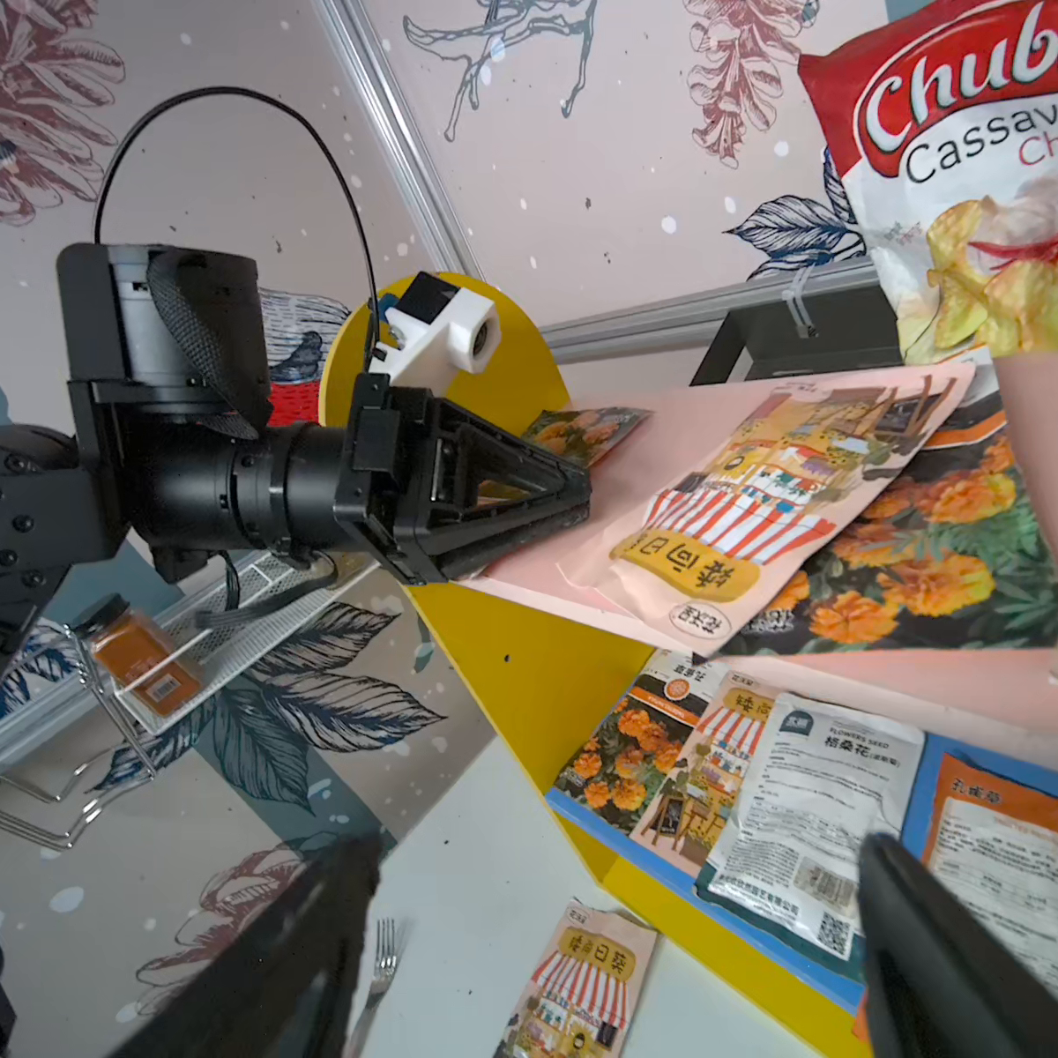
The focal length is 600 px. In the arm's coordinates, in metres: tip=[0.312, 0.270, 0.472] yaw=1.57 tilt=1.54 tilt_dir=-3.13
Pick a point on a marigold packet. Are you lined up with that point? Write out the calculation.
Marigold packet: at (702, 556)
Going straight down, the gripper lands at: (704, 1044)
Error right in the picture ≈ 0.023 m
Error up in the picture ≈ 0.153 m
Picture right, in the arm's axes = (cos(yaw), sin(yaw)) = (cos(1.57), sin(1.57)) = (0.001, 1.000)
Picture up, in the arm's axes = (-sin(yaw), cos(yaw)) = (-1.000, 0.001)
Move = error right × picture right + error up × picture up = 0.023 × (0.001, 1.000) + 0.153 × (-1.000, 0.001) = (-0.153, 0.023) m
New position = tip + move = (0.312, 0.270) + (-0.153, 0.023) = (0.159, 0.293) m
Length of the move = √((-0.153)² + 0.023²) = 0.155 m
Lined up (within 0.02 m)? 0.155 ≥ 0.02, so no
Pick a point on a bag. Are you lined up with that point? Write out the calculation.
Bag: at (1013, 119)
Going straight down, the gripper lands at: (704, 1044)
Error right in the picture ≈ 0.231 m
Error up in the picture ≈ 0.300 m
Picture right, in the arm's axes = (cos(yaw), sin(yaw)) = (cos(1.57), sin(1.57)) = (0.001, 1.000)
Picture up, in the arm's axes = (-sin(yaw), cos(yaw)) = (-1.000, 0.001)
Move = error right × picture right + error up × picture up = 0.231 × (0.001, 1.000) + 0.300 × (-1.000, 0.001) = (-0.300, 0.231) m
New position = tip + move = (0.312, 0.270) + (-0.300, 0.231) = (0.012, 0.501) m
Length of the move = √((-0.300)² + 0.231²) = 0.379 m
Lined up (within 0.02 m)? 0.379 ≥ 0.02, so no
